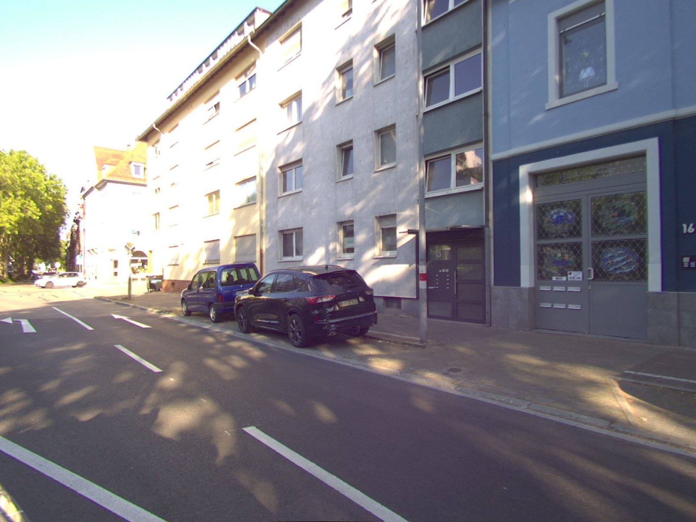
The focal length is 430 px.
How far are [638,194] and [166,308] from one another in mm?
16856

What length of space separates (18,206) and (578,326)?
172 ft

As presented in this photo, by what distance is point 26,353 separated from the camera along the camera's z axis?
748 centimetres

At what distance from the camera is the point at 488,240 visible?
1103 centimetres

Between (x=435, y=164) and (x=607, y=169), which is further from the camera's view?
(x=435, y=164)

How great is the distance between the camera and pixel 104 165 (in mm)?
48748

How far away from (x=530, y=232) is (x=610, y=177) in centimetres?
190

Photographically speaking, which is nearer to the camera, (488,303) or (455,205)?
(488,303)

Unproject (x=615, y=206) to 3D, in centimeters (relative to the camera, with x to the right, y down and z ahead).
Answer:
(547, -108, 922)

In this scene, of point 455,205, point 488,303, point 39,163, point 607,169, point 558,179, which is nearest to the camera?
point 607,169

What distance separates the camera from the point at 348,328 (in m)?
8.80

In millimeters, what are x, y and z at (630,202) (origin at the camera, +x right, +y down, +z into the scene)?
(5634, -1144, 9012)

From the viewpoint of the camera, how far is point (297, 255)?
18328 millimetres

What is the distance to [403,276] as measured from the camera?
1323 centimetres

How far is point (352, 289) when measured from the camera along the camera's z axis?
9031 mm

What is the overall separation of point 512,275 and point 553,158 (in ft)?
8.91

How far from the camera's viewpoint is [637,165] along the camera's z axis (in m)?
8.90

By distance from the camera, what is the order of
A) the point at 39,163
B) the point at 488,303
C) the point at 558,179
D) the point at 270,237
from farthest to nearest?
1. the point at 39,163
2. the point at 270,237
3. the point at 488,303
4. the point at 558,179

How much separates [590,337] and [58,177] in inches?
3141

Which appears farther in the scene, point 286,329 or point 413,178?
point 413,178

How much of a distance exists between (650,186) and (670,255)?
1.34 meters

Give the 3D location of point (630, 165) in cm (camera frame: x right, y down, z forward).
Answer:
(563, -186, 900)

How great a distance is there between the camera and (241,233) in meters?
21.7
